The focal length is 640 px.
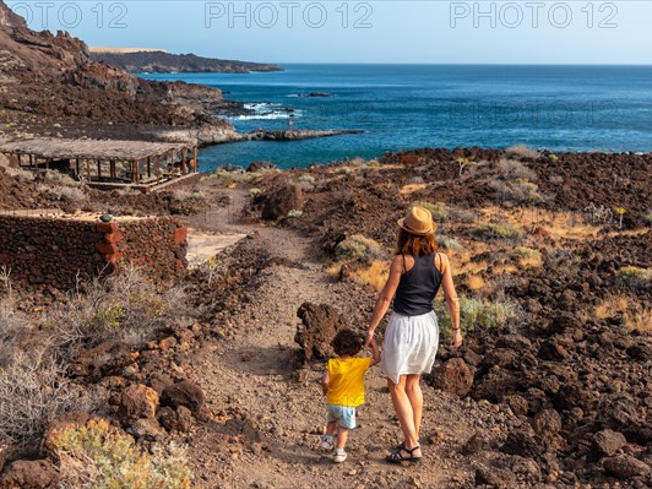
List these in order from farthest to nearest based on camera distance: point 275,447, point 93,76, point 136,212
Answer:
point 93,76 > point 136,212 > point 275,447

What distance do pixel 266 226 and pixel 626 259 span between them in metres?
9.98

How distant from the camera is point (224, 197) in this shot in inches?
923

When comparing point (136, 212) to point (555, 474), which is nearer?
point (555, 474)

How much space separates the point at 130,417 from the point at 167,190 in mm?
21577

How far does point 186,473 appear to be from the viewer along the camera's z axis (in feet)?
13.9

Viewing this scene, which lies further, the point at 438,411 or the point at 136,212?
the point at 136,212

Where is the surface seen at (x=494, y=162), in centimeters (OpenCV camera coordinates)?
(725, -353, 2775)

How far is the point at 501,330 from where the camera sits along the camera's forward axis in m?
8.09

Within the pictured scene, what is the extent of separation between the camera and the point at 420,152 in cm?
3498

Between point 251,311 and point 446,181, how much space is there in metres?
17.2

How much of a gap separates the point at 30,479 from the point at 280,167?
39547 millimetres

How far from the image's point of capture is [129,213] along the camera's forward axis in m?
16.5

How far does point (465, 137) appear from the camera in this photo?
6081 cm

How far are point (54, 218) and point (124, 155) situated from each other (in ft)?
51.0

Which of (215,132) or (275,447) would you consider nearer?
(275,447)

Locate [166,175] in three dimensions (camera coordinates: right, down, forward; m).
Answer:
(-7.79, -3.35, 31.41)

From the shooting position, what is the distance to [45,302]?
10640mm

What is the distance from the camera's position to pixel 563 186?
2147 centimetres

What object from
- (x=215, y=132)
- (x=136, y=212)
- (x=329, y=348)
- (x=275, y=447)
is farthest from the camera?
(x=215, y=132)

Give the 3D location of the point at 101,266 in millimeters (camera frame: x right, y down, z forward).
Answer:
(-3761, 369, 10774)

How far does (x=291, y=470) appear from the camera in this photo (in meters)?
4.91

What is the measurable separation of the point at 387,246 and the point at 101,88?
6525cm
